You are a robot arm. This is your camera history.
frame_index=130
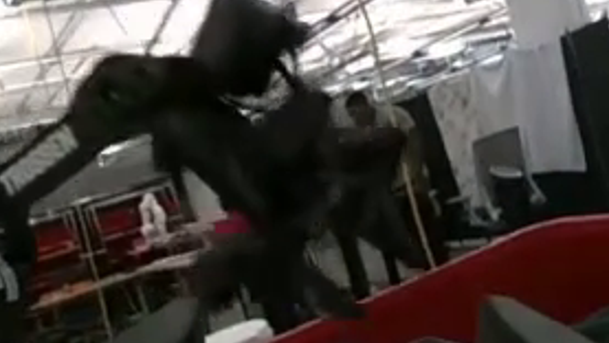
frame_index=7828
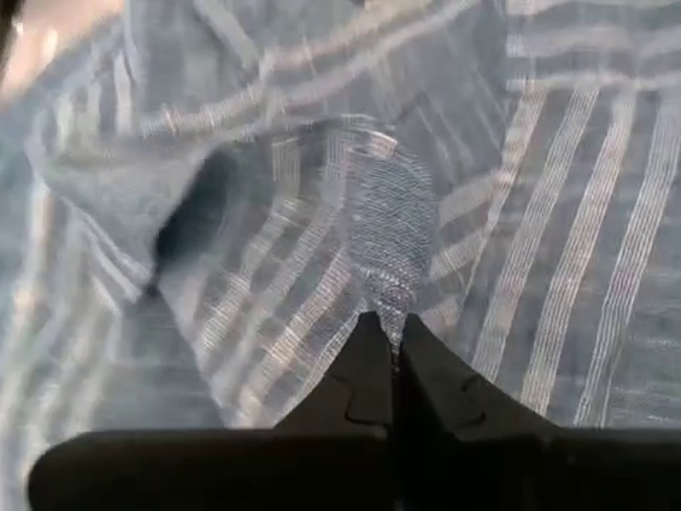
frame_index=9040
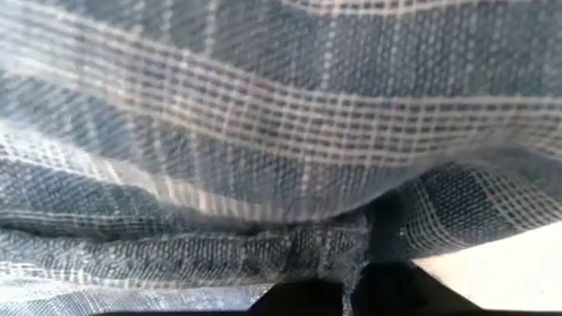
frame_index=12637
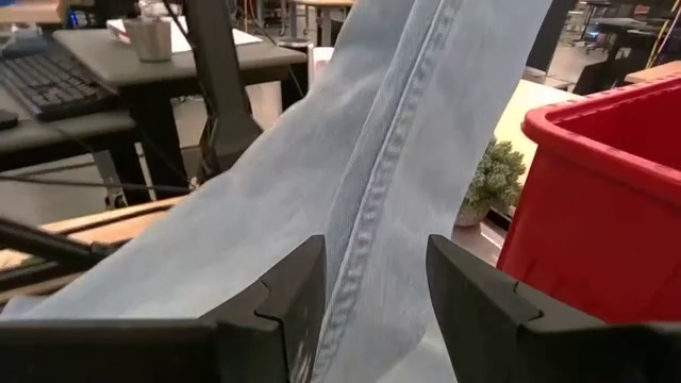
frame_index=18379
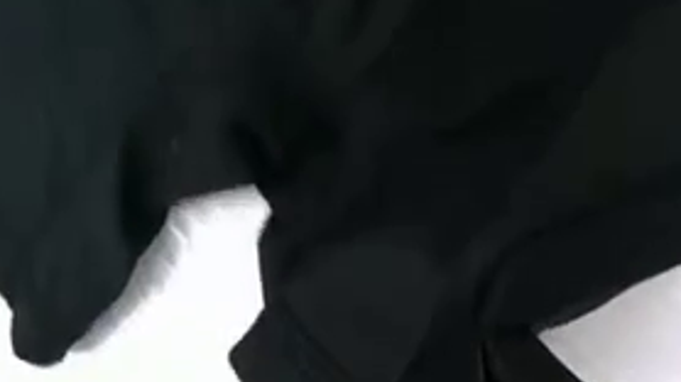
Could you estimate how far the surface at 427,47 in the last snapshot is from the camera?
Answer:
191 millimeters
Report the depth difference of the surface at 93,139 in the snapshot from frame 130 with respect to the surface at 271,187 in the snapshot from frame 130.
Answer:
87 millimeters
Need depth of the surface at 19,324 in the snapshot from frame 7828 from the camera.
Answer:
186 millimeters
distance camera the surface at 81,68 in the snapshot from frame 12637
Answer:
762 millimeters
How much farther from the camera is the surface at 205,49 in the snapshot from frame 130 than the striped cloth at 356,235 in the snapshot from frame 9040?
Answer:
447 millimeters
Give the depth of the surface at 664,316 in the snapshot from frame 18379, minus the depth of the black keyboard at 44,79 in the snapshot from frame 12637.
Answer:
-538 millimeters
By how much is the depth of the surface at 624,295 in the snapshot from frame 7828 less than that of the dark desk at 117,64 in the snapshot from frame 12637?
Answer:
560 millimeters
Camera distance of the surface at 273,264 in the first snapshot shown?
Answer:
469 millimeters
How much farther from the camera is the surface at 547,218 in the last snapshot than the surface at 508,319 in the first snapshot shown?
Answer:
86 millimeters
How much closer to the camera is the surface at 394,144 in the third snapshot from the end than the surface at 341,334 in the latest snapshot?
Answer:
145 millimeters
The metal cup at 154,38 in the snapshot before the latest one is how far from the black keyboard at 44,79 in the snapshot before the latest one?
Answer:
278 millimeters
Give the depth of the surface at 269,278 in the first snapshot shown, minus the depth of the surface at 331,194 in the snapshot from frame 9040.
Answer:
405 millimeters
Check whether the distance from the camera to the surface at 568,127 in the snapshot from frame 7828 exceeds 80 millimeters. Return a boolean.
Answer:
true
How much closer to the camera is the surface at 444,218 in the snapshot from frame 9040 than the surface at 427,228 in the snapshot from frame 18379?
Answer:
119 millimeters
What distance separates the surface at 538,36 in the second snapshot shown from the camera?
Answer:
158 millimeters
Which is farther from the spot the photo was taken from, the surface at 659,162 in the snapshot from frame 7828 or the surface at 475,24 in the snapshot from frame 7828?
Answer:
the surface at 475,24 in the snapshot from frame 7828
